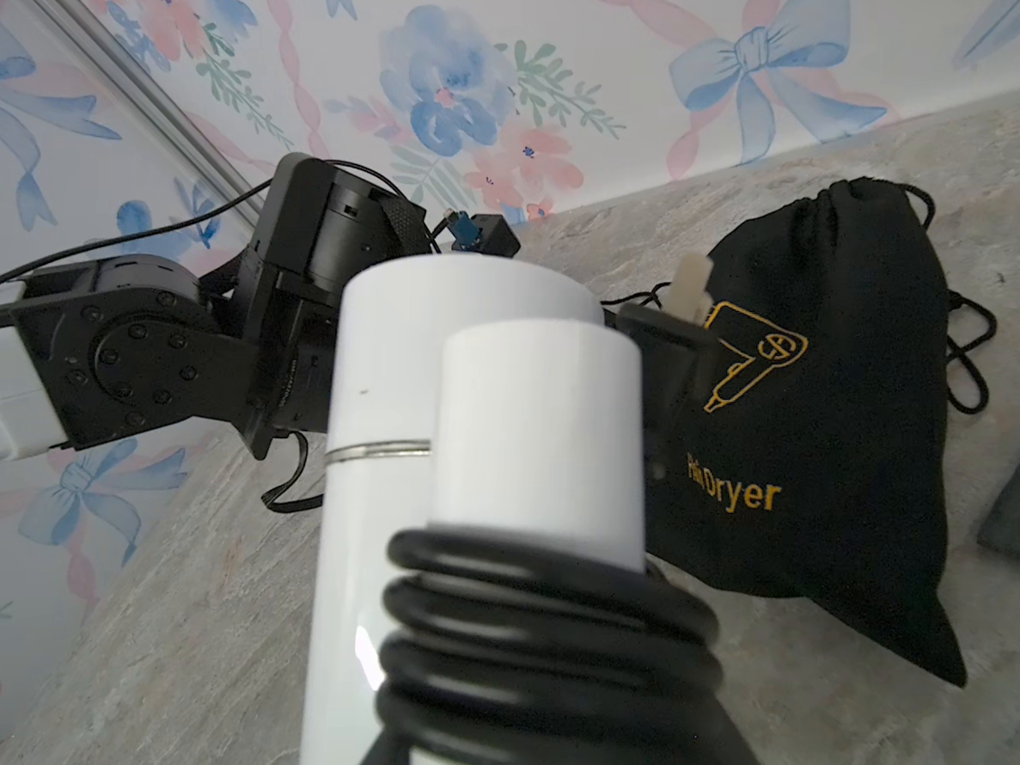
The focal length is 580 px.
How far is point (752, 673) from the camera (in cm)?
30.6
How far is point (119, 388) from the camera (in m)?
0.232
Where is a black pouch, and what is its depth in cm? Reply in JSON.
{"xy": [800, 497], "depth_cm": 27.0}
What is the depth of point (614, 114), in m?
0.553
